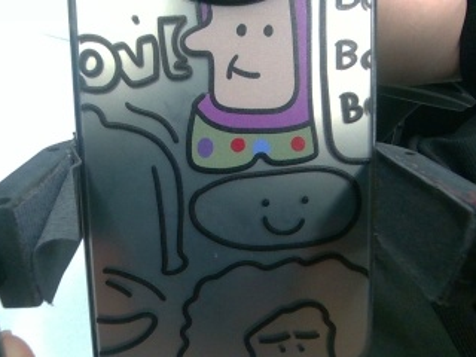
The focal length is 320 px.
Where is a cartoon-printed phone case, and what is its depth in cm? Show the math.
Location: (225, 125)
Endpoints: (82, 178), (369, 178)
Size in pixels = 369 - 82 = 287 px
Actual size ≈ 7.3 cm
Depth = focal length · actual size / size in pixels = 320 · 7.3 / 287 = 8.1 cm
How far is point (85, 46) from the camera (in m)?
0.074
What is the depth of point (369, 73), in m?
0.082
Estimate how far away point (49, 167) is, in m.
0.074
